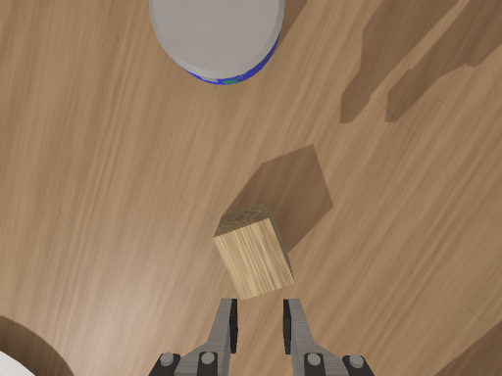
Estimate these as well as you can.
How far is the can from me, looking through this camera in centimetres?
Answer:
Roughly 16.3 centimeters.
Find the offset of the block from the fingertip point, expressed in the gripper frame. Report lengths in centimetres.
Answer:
0.5 centimeters to the left / 0.7 centimeters up / 5.5 centimeters forward.
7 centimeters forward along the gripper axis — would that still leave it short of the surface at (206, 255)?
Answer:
Yes.
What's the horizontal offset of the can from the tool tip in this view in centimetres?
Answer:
2.6 centimeters to the left.
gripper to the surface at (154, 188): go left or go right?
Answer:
Left.
